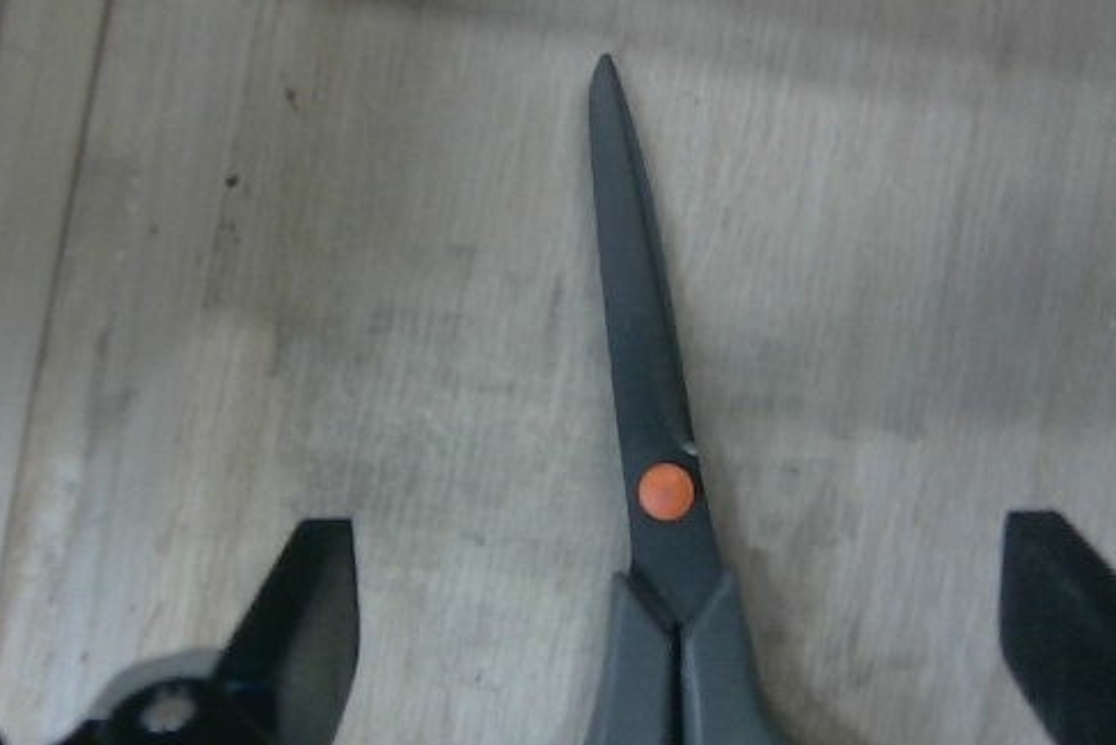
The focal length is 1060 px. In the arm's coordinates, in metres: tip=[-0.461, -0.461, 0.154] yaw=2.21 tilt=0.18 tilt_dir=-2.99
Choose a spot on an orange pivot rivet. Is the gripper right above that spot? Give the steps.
Orange pivot rivet: at (667, 491)
Going straight down, the gripper lands at: (651, 575)
Error right in the picture ≈ 0.003 m
Error up in the picture ≈ 0.014 m
Picture right, in the arm's axes = (cos(yaw), sin(yaw)) = (cos(2.21), sin(2.21)) = (-0.597, 0.803)
Picture up, in the arm's axes = (-sin(yaw), cos(yaw)) = (-0.803, -0.597)
Move = error right * picture right + error up * picture up = 0.003 * (-0.597, 0.803) + 0.014 * (-0.803, -0.597) = (-0.013, -0.006) m
Target = tip + move = (-0.461, -0.461) + (-0.013, -0.006) = (-0.474, -0.467) m
Distance to move = sqrt((-0.013)^2 + (-0.006)^2) = 0.014 m
Lined up (within 0.02 m)? 0.014 < 0.02, so yes
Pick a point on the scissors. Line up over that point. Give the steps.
Scissors: at (684, 716)
Going straight down, the gripper lands at: (651, 575)
Error right in the picture ≈ 0.005 m
Error up in the picture ≈ -0.024 m
Picture right, in the arm's axes = (cos(yaw), sin(yaw)) = (cos(2.21), sin(2.21)) = (-0.597, 0.803)
Picture up, in the arm's axes = (-sin(yaw), cos(yaw)) = (-0.803, -0.597)
Move = error right * picture right + error up * picture up = 0.005 * (-0.597, 0.803) + (-0.024) * (-0.803, -0.597) = (0.016, 0.018) m
Target = tip + move = (-0.461, -0.461) + (0.016, 0.018) = (-0.445, -0.443) m
Distance to move = sqrt(0.016^2 + 0.018^2) = 0.024 m
Lined up before the move (within 0.02 m)? 0.024 >= 0.02, so no
